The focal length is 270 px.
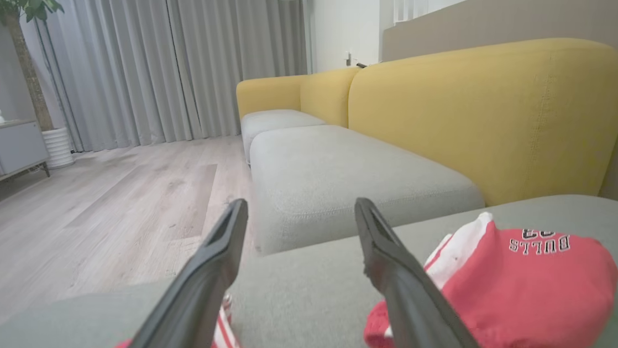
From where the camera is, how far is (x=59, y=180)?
6.787 ft

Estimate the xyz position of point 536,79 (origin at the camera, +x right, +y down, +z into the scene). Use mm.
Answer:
(510, -212, 613)

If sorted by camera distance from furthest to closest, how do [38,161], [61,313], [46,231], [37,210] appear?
[38,161]
[37,210]
[46,231]
[61,313]

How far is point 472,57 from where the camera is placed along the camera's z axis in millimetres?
799

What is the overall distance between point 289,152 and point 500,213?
671mm

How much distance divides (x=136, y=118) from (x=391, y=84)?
3154 millimetres

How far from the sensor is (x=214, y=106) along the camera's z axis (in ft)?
11.061

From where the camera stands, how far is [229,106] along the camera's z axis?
341.8cm

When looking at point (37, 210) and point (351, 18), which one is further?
point (351, 18)

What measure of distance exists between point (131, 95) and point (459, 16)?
10.962ft

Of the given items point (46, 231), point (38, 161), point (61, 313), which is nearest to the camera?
point (61, 313)

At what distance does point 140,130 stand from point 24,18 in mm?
1451

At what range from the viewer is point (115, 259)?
101.6cm

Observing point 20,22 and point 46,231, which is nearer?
point 46,231

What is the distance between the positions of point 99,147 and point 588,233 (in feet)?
13.245

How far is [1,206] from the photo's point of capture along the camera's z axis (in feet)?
5.231

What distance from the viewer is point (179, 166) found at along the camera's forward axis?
2236 millimetres

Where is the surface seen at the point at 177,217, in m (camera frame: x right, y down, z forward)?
(-0.667, 0.219, 1.342)

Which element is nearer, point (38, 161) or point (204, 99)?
point (38, 161)

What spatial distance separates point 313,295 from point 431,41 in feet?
4.684

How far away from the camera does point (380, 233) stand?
0.087 metres

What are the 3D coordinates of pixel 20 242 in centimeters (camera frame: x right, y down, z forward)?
(-136.8, 32.1, 116.9)

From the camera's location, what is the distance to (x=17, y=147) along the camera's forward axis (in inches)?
72.97
